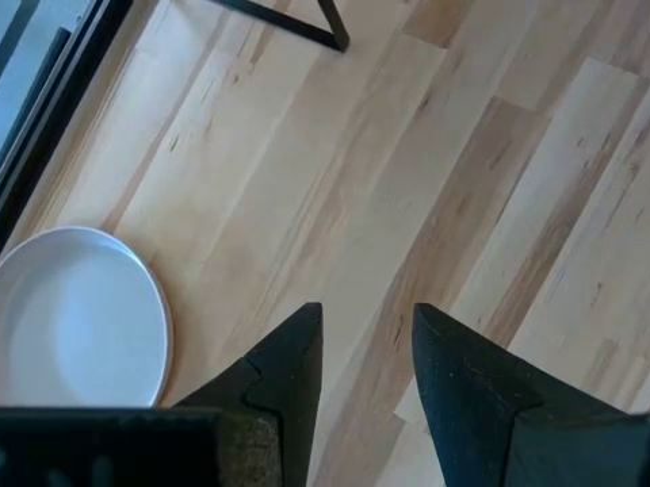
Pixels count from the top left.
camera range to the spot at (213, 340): 0.337m
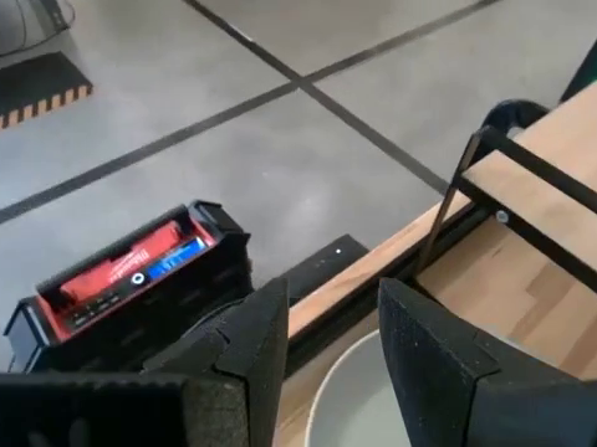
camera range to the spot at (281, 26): 2.415m
